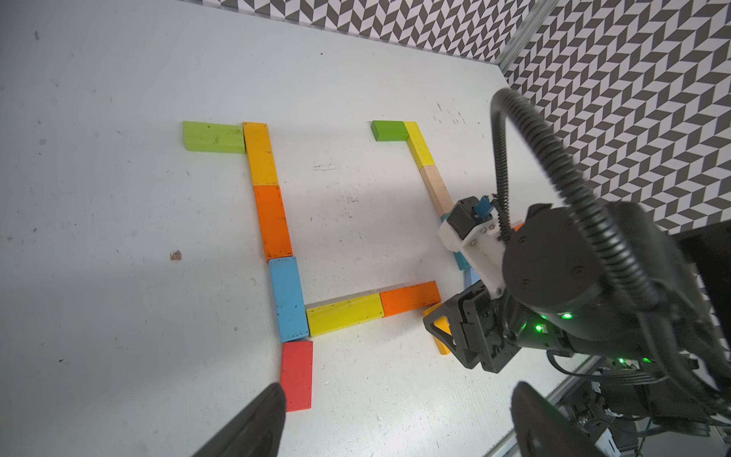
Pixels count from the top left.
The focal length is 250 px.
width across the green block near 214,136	0.037 m
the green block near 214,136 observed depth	0.313 m
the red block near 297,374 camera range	0.260 m
